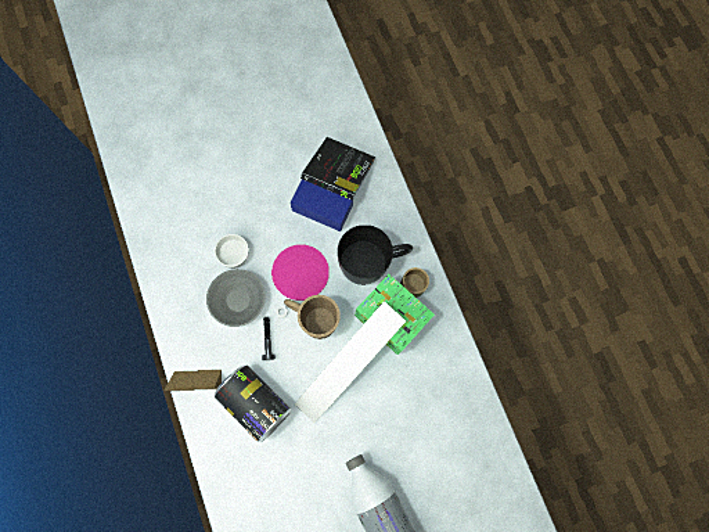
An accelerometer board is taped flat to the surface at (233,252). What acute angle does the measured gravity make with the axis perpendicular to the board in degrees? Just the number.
0
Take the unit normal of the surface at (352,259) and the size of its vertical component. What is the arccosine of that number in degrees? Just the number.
0
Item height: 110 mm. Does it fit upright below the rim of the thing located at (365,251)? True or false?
false
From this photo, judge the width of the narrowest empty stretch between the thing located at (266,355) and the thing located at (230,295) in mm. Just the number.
12
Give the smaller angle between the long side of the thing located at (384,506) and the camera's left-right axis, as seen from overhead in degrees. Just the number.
62
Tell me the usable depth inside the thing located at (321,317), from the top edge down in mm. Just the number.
71
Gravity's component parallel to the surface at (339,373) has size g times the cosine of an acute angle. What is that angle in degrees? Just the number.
68
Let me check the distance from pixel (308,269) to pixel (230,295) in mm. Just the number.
145
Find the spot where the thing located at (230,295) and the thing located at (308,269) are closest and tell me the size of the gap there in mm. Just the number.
28
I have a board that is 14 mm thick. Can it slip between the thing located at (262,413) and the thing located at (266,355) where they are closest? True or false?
true
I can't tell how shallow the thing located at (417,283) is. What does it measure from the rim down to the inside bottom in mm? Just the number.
35
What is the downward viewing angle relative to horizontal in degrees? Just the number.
76
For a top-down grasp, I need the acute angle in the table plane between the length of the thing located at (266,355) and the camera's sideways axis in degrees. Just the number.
85
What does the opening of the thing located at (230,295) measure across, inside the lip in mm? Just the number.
96
